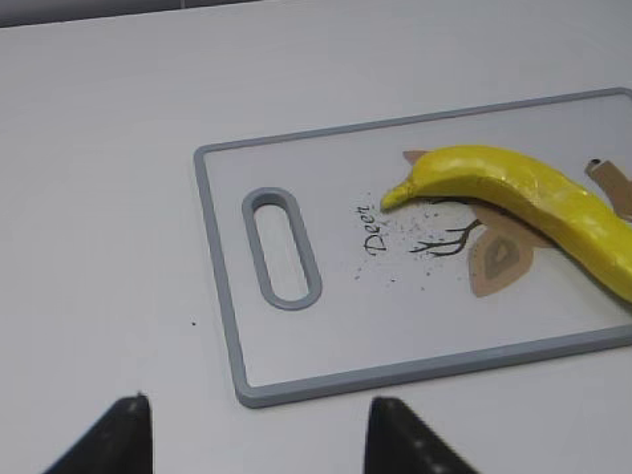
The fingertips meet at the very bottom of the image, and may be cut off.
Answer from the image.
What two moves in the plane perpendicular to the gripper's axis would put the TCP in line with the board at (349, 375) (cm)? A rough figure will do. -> Right: 6 cm and down: 11 cm
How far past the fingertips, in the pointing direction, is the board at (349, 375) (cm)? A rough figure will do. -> Approx. 23 cm
